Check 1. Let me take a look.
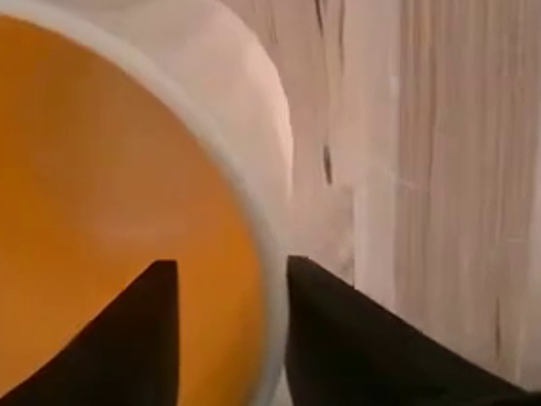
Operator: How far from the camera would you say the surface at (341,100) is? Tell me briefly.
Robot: Estimated at 160 millimeters.
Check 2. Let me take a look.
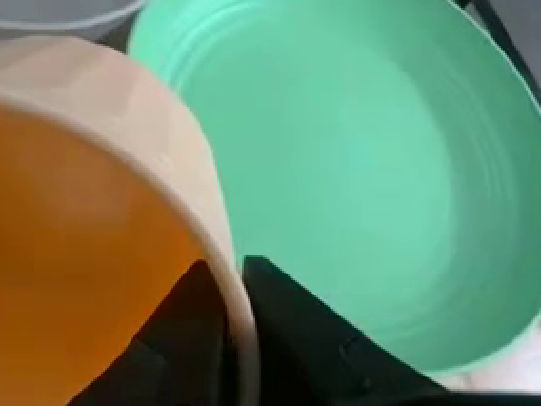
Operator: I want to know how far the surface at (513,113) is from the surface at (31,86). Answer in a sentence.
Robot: They're about 353 millimeters apart.
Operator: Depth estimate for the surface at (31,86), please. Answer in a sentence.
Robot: The surface at (31,86) sits about 75 millimeters away.
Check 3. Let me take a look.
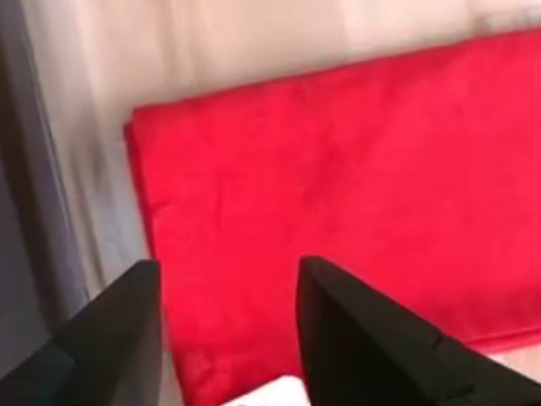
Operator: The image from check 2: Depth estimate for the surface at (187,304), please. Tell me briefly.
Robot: Around 84 millimeters.
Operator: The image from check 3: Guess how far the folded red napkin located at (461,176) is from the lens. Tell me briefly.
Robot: Around 228 millimeters.
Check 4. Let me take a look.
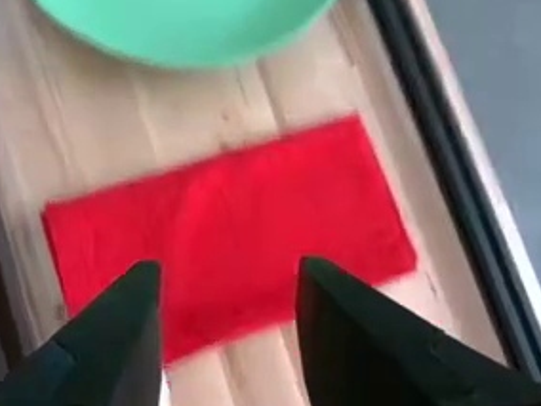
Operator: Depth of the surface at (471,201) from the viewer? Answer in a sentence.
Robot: It's about 443 millimeters away.
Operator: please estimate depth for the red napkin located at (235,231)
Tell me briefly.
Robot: Close to 401 millimeters.
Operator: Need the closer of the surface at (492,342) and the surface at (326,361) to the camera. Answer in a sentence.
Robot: The surface at (326,361) is closer to the camera.
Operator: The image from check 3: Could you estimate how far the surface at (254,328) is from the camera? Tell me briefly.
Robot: Close to 220 millimeters.
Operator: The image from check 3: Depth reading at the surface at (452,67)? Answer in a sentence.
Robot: The depth is 219 millimeters.
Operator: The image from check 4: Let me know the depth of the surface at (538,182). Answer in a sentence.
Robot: The depth is 1524 millimeters.
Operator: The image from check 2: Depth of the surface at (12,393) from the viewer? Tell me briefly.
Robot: 124 millimeters.
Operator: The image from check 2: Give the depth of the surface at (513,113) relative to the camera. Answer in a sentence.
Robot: That's 383 millimeters.
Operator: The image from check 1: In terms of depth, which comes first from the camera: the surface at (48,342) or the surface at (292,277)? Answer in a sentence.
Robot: That would be the surface at (292,277).
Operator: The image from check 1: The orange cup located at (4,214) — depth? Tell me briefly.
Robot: Roughly 144 millimeters.
